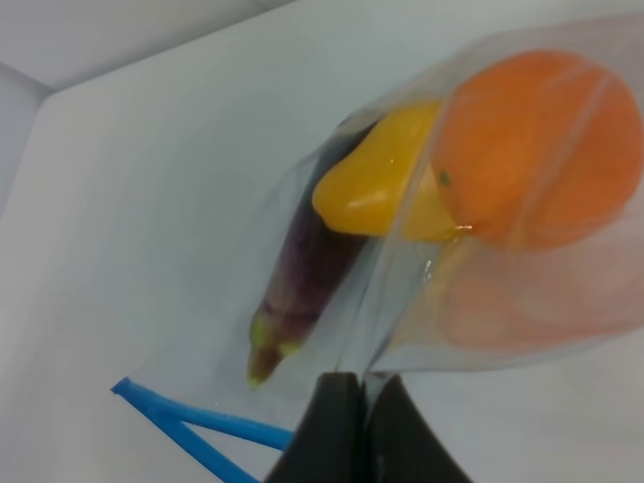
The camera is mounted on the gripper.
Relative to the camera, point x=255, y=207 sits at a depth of 453 millimetres.
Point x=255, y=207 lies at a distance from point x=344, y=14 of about 138 millimetres.
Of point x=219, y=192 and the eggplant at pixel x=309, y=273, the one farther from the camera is point x=219, y=192.
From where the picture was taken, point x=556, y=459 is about 275 millimetres away.
